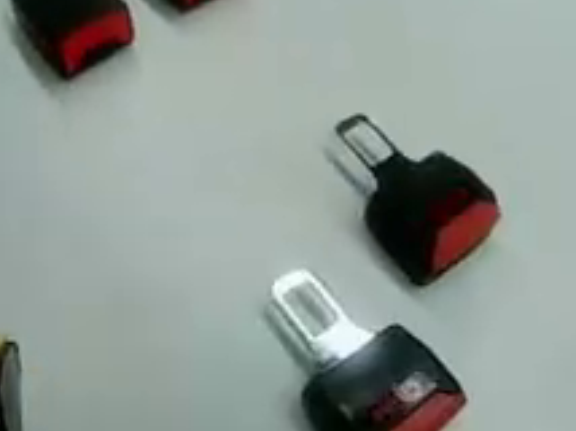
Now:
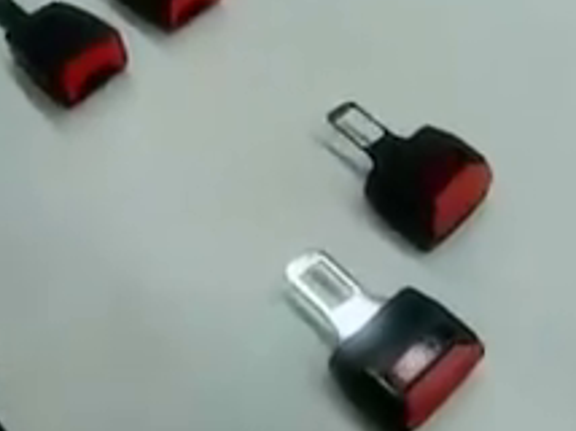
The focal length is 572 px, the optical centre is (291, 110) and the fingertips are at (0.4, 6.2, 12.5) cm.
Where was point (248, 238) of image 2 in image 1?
[239, 247]
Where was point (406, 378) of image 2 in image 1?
[381, 420]
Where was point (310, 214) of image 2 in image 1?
[305, 230]
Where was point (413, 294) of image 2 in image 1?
[399, 332]
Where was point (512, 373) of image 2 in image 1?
[492, 425]
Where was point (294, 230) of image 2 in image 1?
[286, 245]
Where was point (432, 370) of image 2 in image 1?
[408, 415]
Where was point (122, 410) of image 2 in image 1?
[82, 413]
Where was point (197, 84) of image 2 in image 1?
[206, 71]
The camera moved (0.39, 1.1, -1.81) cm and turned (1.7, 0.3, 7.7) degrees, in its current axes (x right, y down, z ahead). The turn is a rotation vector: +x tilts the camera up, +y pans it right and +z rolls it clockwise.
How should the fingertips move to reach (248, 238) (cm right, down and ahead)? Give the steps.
Match in image 1: (239, 247)
Lens distortion: small
Corrected for the turn = (239, 247) rotated by (-1.7, -0.3, -7.7) degrees = (256, 271)
Parallax in y = 271 − 238 = 33 px
Pixels from centre = 271 − 110 = 161 px
Depth = (focal length × move down − pixels from centre × move ahead) ÷ parallax = (572 × 1.1 − 161 × (-1.81)) ÷ 33 = (629.2 − (-291.41)) ÷ 33 = 920.61 ÷ 33 = 27.9 cm
Right of the camera = (x − centre x) × depth ÷ focal length = (248 − 291) × 27.9 ÷ 572 = -2.1 cm
Down from the camera = (y − centre y) × depth ÷ focal length = (238 − 110) × 27.9 ÷ 572 = 6.2 cm
Offset = (right, down, depth) − fingertips = (-2.1, 6.2, 27.9) − (0.4, 6.2, 12.5) = (-2.5, 0.0, 15.4) cm
Between the fingers? no
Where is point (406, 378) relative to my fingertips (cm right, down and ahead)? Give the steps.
Match in image 1: (381, 420)
Lens distortion: too large to triangulate
Depth by eye ≈ 20.9 cm
Right of the camera ≈ 4.6 cm
Down from the camera ≈ 10.8 cm
Offset = (right, down, depth) − fingertips = (4.6, 10.8, 20.9) − (0.4, 6.2, 12.5) = (4.2, 4.6, 8.4) cm
Between the fingers? no
